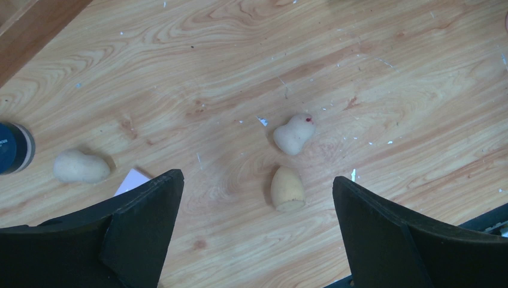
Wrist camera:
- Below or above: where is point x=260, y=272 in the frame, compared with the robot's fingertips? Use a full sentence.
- Point x=260, y=272 appears below the robot's fingertips in the frame.
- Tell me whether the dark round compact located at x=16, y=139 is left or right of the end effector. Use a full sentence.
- To reach the dark round compact located at x=16, y=139, the hand has to go left.
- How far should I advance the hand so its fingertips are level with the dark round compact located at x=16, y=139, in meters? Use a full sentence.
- The dark round compact located at x=16, y=139 lies ahead of the gripper tips, along the gripper axis, by 0.105m.
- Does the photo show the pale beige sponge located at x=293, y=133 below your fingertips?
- No.
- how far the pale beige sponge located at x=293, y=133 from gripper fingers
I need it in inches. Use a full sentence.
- The gap between the jaw tips and the pale beige sponge located at x=293, y=133 is about 6.0in.
